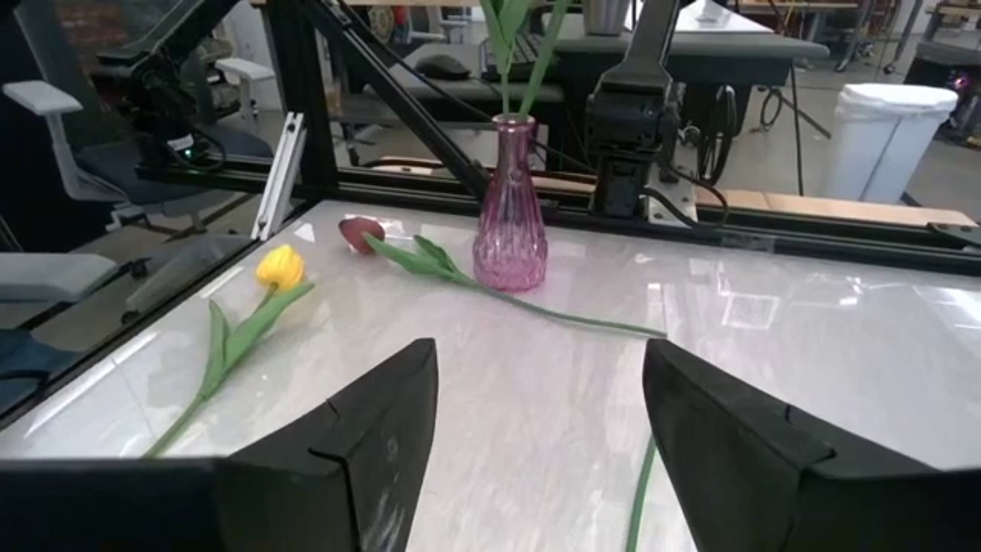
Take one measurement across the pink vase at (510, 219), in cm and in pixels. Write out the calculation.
Real size ≈ 15.5 cm
Edge pixels: (510, 115), (510, 290)
Size in pixels = 290 - 115 = 175 px
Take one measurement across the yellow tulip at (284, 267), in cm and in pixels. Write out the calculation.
Real size ≈ 3.7 cm
Edge pixels: (267, 284), (298, 254)
Size in pixels = sqrt((298 - 267)^2 + (284 - 254)^2) = 43 px
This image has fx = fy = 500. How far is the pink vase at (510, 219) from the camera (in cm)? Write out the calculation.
Depth = focal length * real size / size in pixels = 500 * 15.5 / 175 = 44.3 cm
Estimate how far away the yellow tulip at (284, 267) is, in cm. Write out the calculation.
Depth = focal length * real size / size in pixels = 500 * 3.7 / 43 = 43.0 cm
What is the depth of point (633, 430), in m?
0.323
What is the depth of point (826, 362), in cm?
38.2
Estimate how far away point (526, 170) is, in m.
0.414
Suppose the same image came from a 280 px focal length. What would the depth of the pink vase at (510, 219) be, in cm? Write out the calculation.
Depth = focal length * real size / size in pixels = 280 * 15.5 / 175 = 24.8 cm
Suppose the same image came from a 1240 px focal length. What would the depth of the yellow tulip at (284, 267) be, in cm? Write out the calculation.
Depth = focal length * real size / size in pixels = 1240 * 3.7 / 43 = 106.7 cm
